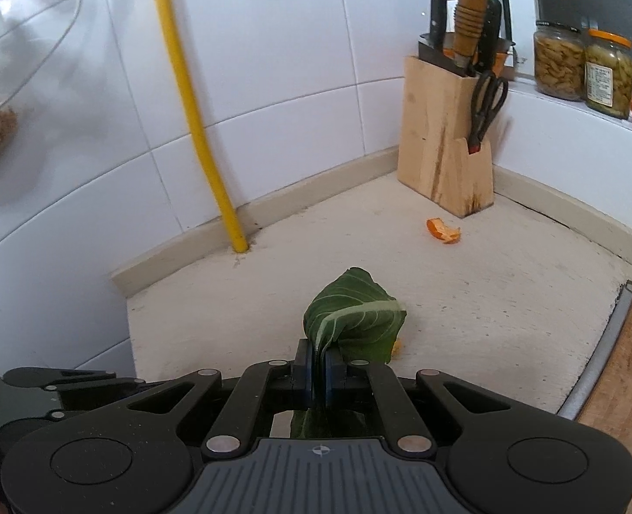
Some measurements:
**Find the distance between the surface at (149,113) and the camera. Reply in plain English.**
Its depth is about 331 mm.

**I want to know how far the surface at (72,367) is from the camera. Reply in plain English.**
Close to 399 mm.

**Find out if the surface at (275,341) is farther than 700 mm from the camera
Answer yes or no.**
No.

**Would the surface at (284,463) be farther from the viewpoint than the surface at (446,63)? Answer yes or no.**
No.

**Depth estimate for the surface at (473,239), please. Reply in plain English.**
Estimated at 369 mm.

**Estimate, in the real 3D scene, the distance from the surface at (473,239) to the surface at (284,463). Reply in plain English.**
They're about 381 mm apart.

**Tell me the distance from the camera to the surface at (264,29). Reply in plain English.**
349 mm from the camera.

